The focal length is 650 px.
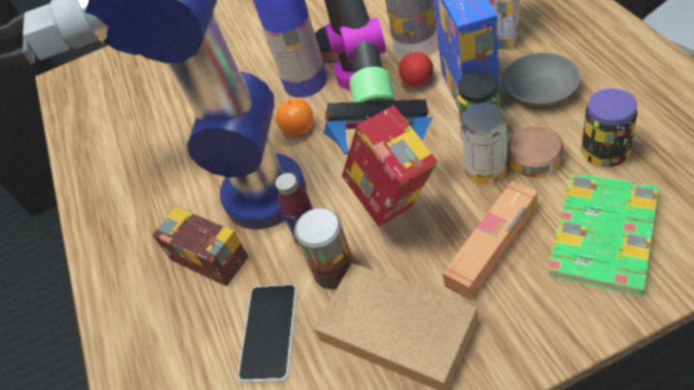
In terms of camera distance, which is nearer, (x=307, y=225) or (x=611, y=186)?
(x=307, y=225)

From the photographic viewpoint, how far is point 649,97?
1.091 m

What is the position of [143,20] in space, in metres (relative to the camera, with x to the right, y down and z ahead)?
(-0.241, -0.205, 0.769)

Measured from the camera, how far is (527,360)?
856 mm

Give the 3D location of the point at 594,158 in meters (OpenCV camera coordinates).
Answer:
(0.380, -0.057, 1.010)

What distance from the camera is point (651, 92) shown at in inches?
43.20

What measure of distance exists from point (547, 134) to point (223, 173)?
51.1cm

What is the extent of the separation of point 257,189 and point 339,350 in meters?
0.290

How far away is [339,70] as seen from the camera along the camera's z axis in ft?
4.045

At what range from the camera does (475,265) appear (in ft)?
2.998

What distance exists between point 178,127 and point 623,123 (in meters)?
0.798

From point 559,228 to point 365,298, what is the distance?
0.298 m

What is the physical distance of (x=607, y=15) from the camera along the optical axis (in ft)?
4.060

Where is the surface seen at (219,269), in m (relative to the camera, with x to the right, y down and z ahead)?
(-0.193, 0.113, 0.987)

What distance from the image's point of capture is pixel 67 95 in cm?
140.9

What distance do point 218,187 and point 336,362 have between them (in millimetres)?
409

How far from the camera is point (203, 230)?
3.281ft

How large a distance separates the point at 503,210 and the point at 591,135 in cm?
17.7

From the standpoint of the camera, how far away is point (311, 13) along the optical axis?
4.674 feet

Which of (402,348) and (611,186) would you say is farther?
(611,186)
